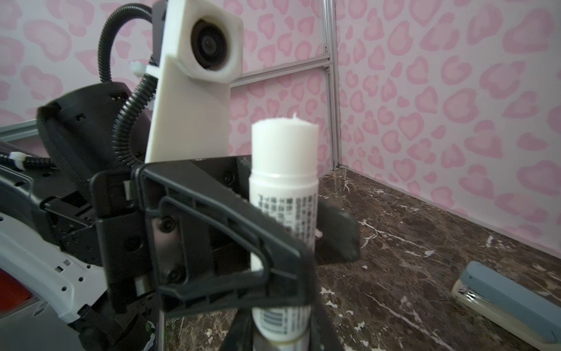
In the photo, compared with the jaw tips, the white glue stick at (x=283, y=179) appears higher.
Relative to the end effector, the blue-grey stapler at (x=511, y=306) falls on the right.
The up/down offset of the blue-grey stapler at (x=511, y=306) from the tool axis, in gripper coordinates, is 20 cm down.
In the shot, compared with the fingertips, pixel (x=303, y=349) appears lower.
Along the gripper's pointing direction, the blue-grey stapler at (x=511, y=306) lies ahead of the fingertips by 11 cm.
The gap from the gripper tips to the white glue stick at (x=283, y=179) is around 6 cm.
